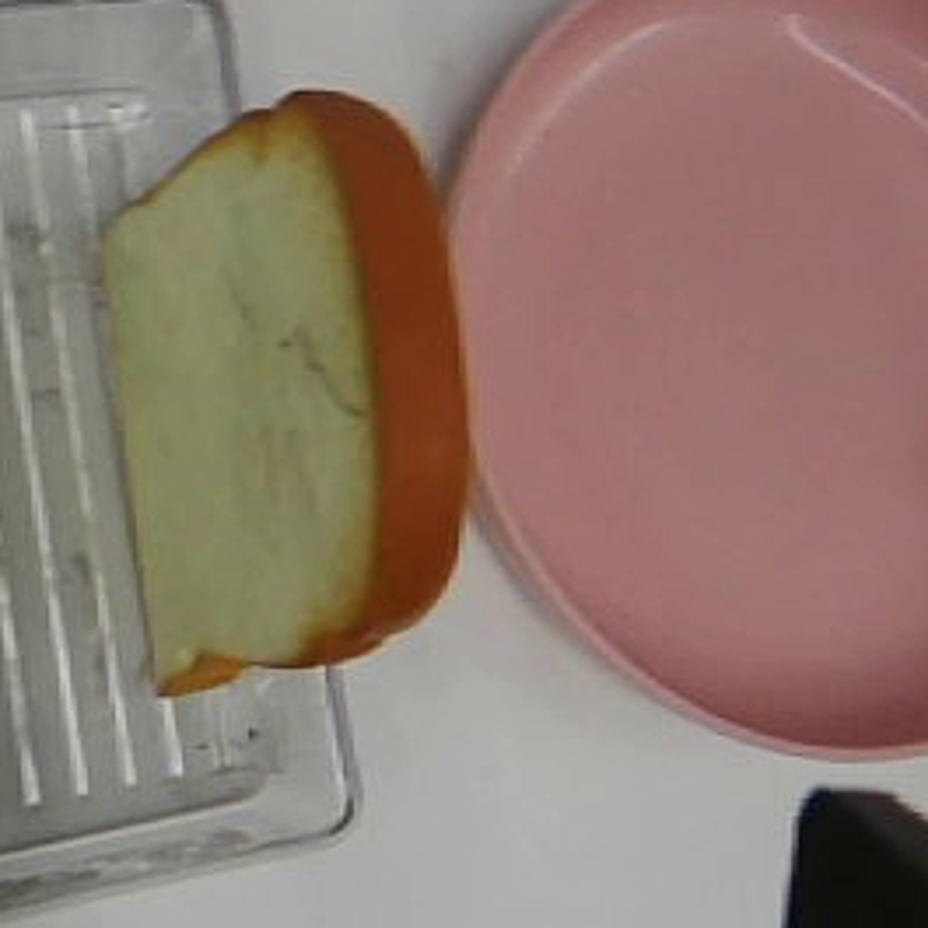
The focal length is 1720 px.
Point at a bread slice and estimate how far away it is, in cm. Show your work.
Location: (288, 365)
Endpoints: (252, 113), (328, 661)
Apparent span = √((328 − 252)² + (661 − 113)²) = 553 px
True span ≈ 10.1 cm
Depth = focal length × true span / apparent span = 1720 × 10.1 / 553 = 31.4 cm
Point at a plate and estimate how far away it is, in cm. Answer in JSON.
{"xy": [824, 313], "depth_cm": 46.0}
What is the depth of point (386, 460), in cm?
28.0
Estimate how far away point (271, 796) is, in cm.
40.3
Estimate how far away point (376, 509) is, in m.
0.282
